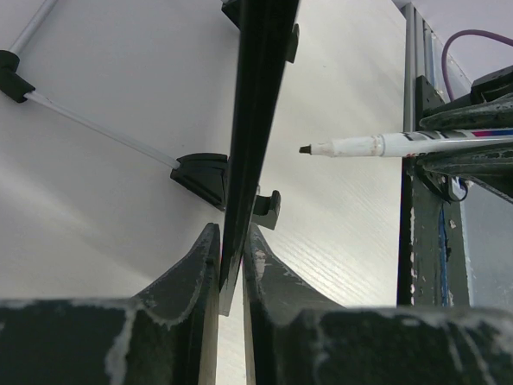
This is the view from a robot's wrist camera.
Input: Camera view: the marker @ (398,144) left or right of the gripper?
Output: Right
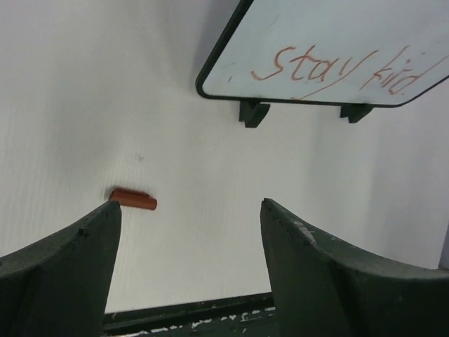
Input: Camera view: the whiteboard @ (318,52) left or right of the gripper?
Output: Right
